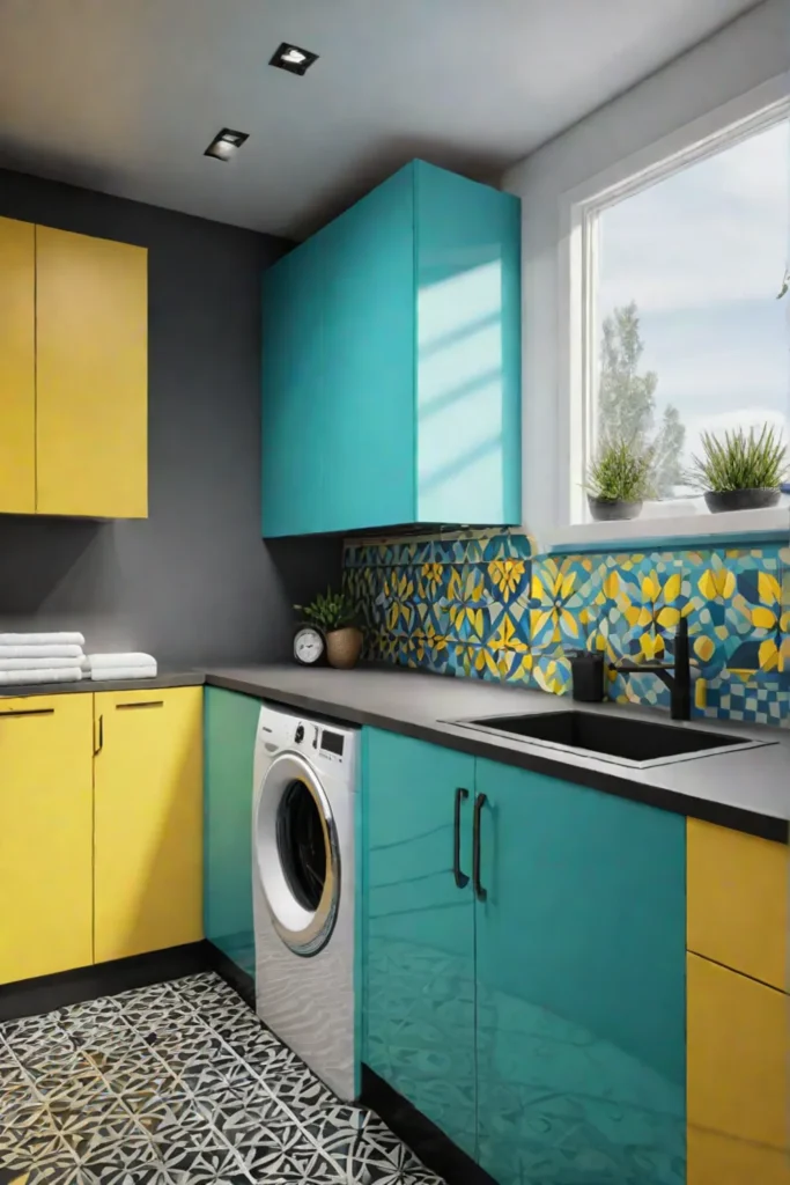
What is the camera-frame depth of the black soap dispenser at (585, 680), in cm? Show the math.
Edge pixels: (585, 650), (585, 703)
Real size parallel to the image plane ≈ 13.8 cm
Size in pixels = 703 - 650 = 53 px
Focal length ≈ 870 px
Distance from the camera = focal length · real size / size in pixels = 870 · 13.8 / 53 = 226.5 cm
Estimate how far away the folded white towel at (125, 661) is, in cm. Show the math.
Edge pixels: (87, 661), (155, 659)
Real size parallel to the image plane ≈ 21.3 cm
Size in pixels = √((155 - 87)² + (661 - 659)²) = 68 px
Distance from the camera = focal length · real size / size in pixels = 870 · 21.3 / 68 = 272.5 cm
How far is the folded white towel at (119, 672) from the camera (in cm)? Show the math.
Edge pixels: (90, 676), (157, 670)
Real size parallel to the image plane ≈ 21.2 cm
Size in pixels = √((157 - 90)² + (676 - 670)²) = 67 px
Distance from the camera = focal length · real size / size in pixels = 870 · 21.2 / 67 = 275.3 cm
